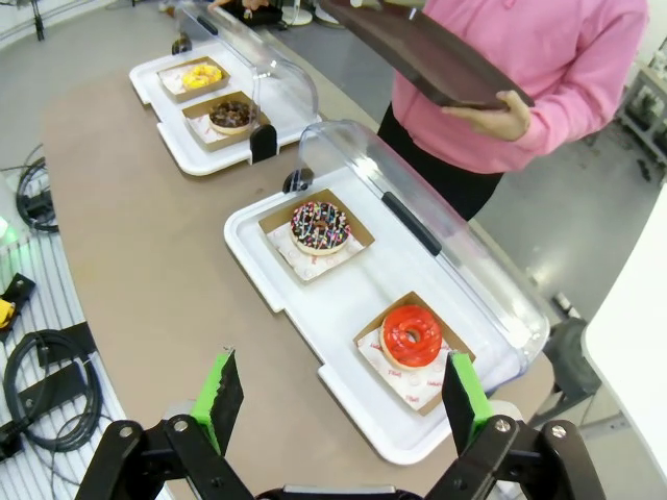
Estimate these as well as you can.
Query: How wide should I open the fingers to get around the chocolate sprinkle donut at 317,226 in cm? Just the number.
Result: 9.1
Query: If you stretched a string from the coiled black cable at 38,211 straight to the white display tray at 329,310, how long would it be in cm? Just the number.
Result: 72.8
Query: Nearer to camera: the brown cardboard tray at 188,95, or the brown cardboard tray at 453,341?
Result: brown cardboard tray at 453,341
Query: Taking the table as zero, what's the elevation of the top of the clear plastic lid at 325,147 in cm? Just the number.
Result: 20.4
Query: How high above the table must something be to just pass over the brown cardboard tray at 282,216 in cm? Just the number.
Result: 3.8
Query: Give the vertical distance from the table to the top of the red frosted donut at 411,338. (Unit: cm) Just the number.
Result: 4.8
